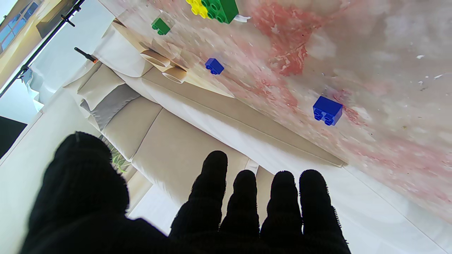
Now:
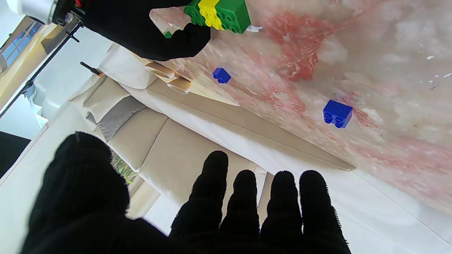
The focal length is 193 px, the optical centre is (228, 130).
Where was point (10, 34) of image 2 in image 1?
[5, 16]
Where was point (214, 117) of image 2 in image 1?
[208, 108]
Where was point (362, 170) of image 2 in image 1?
[353, 167]
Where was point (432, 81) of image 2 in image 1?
[422, 82]
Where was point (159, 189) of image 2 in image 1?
[152, 179]
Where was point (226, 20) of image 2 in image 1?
[211, 8]
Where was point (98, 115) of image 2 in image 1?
[92, 103]
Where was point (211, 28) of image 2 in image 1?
[198, 16]
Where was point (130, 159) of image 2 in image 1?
[123, 148]
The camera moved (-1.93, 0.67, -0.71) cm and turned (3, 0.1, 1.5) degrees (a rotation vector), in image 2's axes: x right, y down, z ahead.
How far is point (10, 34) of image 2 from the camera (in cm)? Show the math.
Same point in image 1: (5, 16)
Lens distortion: too large to triangulate
Depth ~ 174.7 cm
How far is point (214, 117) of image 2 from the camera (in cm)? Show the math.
Same point in image 1: (208, 108)
Lens distortion: small
Corrected for the turn = (208, 108) rotated by (-3, -0.1, -1.5) degrees = (207, 119)
Shift in x = 207 - 214 = -7 px, too small to triangulate
Depth ~ 61.9 cm
